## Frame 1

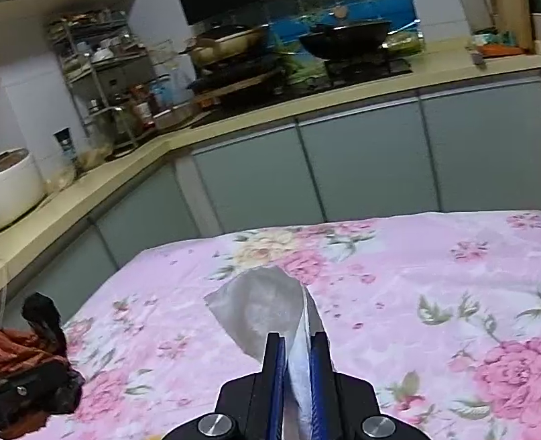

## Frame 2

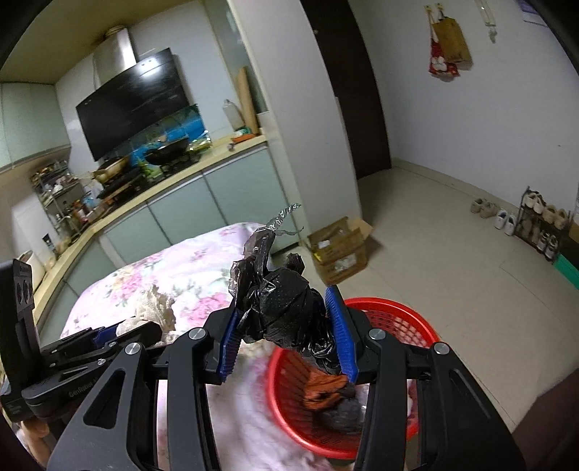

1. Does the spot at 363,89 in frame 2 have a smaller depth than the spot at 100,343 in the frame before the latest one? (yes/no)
no
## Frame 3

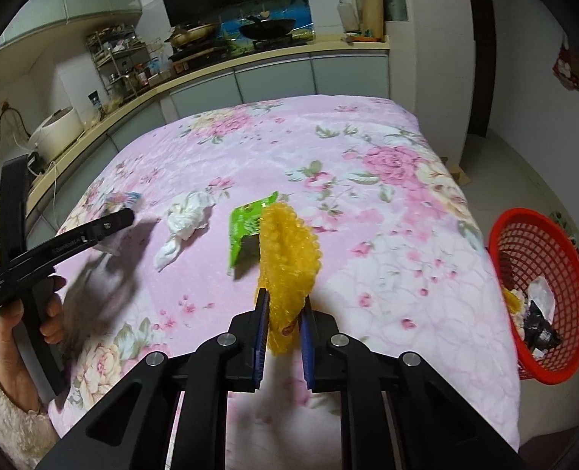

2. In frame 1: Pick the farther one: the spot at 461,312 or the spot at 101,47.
spot at 101,47
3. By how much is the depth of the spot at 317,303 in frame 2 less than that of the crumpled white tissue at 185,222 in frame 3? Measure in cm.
9.1
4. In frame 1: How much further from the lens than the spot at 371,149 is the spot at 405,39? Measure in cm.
26.9
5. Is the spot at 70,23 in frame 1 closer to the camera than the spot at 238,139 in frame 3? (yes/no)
no
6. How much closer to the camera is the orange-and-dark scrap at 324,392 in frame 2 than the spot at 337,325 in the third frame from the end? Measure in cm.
14.2
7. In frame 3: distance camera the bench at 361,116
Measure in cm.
32.4
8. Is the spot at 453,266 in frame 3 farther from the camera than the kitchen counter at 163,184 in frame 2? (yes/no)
no
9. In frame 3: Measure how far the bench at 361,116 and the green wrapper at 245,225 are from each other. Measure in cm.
27.8
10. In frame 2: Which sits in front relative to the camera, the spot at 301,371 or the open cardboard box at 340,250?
spot at 301,371
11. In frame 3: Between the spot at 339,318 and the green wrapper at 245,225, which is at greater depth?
green wrapper at 245,225
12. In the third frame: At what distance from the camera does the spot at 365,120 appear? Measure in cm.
31.0
